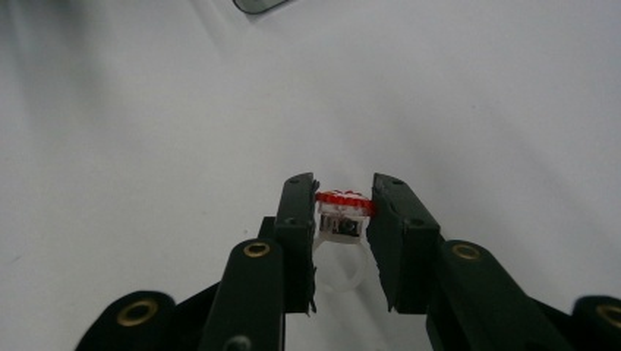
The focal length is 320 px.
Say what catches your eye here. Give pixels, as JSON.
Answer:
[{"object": "small ring", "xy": [341, 220]}]

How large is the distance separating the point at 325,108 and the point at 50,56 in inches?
6.84

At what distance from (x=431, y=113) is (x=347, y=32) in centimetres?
6.8

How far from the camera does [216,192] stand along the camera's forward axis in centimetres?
15.3

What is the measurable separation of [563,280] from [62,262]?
0.22 meters

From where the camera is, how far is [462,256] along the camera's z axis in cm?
6.5

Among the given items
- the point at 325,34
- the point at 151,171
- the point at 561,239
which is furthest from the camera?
the point at 325,34

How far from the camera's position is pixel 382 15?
0.602 feet

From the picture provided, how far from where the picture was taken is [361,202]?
0.290 feet

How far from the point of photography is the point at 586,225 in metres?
0.13

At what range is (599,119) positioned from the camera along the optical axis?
14.9cm

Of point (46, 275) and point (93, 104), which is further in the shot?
point (93, 104)

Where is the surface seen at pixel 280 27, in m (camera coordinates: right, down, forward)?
(-0.017, -0.088, 0.187)

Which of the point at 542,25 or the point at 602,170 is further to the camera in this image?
the point at 542,25

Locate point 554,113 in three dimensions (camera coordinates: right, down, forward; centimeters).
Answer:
(11.8, -3.0, 15.2)

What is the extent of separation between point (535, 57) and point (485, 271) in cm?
15.5

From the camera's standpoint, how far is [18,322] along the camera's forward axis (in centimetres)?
13.8

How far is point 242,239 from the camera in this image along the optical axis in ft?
0.47
